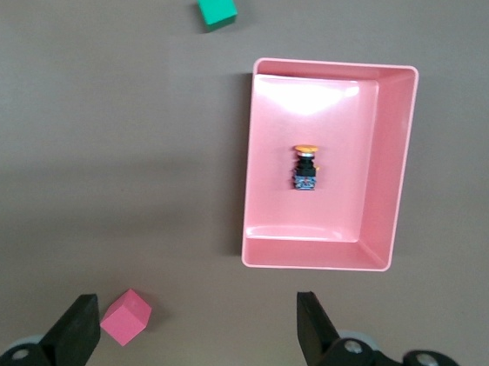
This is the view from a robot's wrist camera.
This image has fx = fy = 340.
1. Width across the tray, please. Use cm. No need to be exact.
25 cm
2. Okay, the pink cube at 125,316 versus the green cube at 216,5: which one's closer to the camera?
The green cube
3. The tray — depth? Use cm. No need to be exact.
53 cm
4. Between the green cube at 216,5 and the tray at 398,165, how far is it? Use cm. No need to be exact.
38 cm
